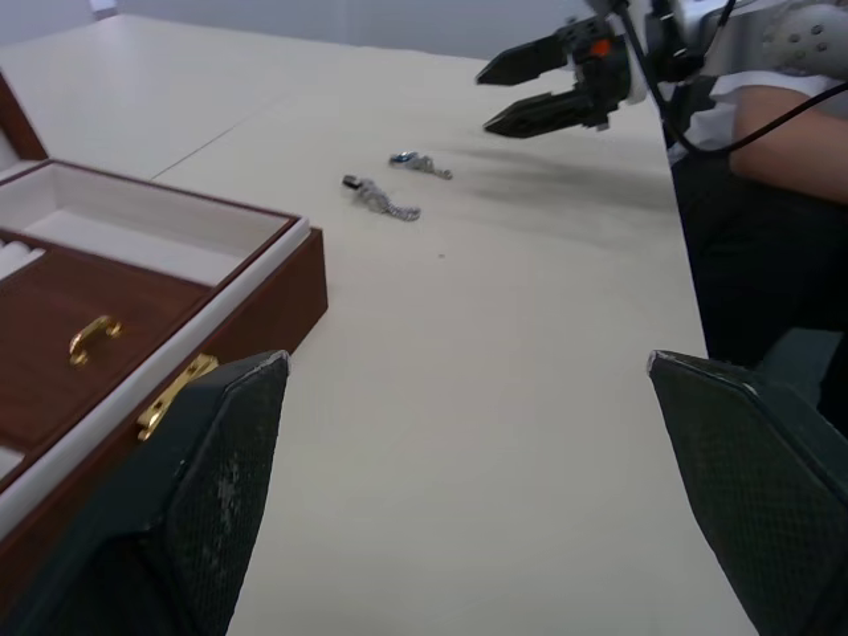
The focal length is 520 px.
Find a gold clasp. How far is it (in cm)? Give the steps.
Location: (202, 358)
Endpoints: (139, 432), (210, 356)
Span in pixels = √((210 − 139)² + (432 − 356)²) = 104 px
Actual span ≈ 3.4 cm
Distance = focal length × actual span / span in pixels = 520 × 3.4 / 104 = 17.0 cm
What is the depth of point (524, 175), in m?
0.422
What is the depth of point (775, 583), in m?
0.066
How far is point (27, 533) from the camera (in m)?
0.133
